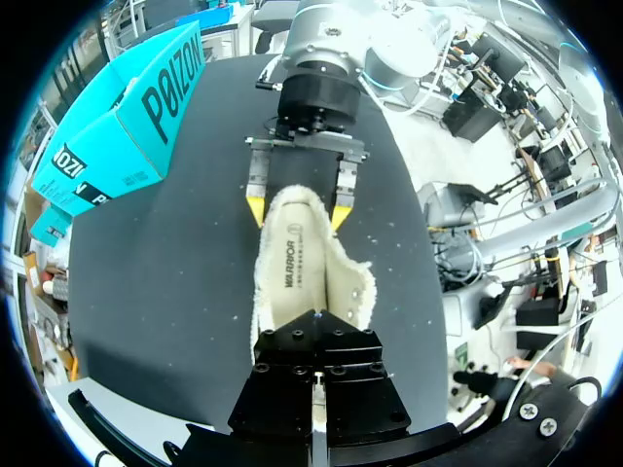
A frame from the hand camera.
- camera-to-spot at pixel column 432, row 164 distance: 142.8 centimeters
- front-most of the spot at pixel column 311, row 62, the spot at pixel column 166, row 101: the spot at pixel column 311, row 62
- depth of the spot at pixel column 443, row 393: 23.1 centimeters
- lens-to-spot at pixel column 201, row 136 distance: 26.8 centimeters
- nearer of the spot at pixel column 293, row 196 and the spot at pixel column 447, row 188: the spot at pixel column 293, row 196
- straight-line distance the spot at pixel column 166, row 101 to the spot at pixel column 311, row 62: 25.2 centimeters
